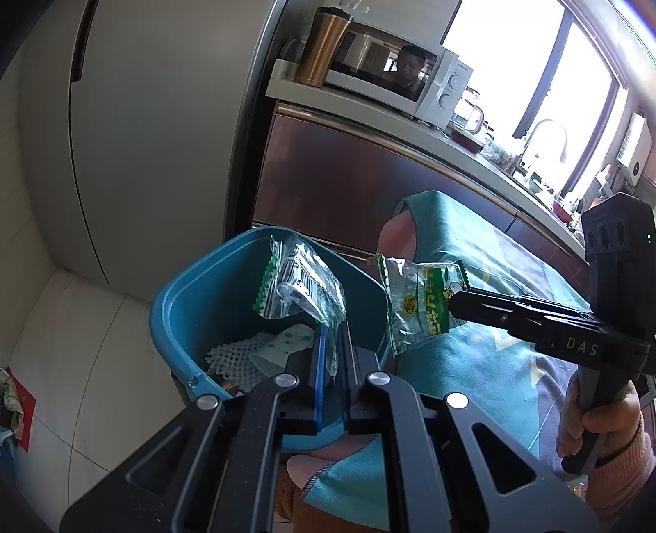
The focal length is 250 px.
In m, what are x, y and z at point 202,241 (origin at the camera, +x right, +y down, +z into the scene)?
(-0.318, -0.060, 0.571)

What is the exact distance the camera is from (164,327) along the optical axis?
15.6 cm

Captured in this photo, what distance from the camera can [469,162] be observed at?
1.671ft

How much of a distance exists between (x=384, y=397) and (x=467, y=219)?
40.6cm

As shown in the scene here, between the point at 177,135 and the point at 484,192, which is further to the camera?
the point at 484,192

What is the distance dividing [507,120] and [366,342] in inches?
57.03

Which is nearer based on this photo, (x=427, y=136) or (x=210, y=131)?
(x=210, y=131)

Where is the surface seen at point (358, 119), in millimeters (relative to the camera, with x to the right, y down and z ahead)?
(60, -303, 458)

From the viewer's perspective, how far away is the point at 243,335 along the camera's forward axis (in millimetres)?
343

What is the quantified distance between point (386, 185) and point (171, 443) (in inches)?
23.55

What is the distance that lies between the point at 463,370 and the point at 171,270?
748mm

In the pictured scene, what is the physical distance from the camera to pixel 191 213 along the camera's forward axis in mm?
513

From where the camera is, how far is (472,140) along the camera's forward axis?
67.5 cm

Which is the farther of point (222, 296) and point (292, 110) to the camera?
point (292, 110)

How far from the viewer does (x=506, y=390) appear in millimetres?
156

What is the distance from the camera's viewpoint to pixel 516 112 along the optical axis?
0.90 m

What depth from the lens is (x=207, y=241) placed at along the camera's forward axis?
57.1 cm
